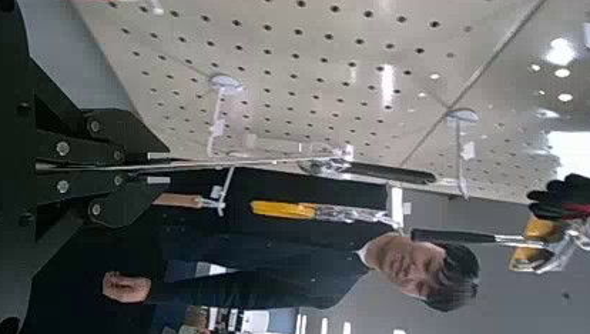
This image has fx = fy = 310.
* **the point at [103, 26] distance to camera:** 31.0 centimetres
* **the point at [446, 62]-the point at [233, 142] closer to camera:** The point at [446, 62]
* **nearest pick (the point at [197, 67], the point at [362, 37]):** The point at [362, 37]
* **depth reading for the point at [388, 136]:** 42.2 centimetres
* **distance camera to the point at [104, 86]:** 45.3 centimetres
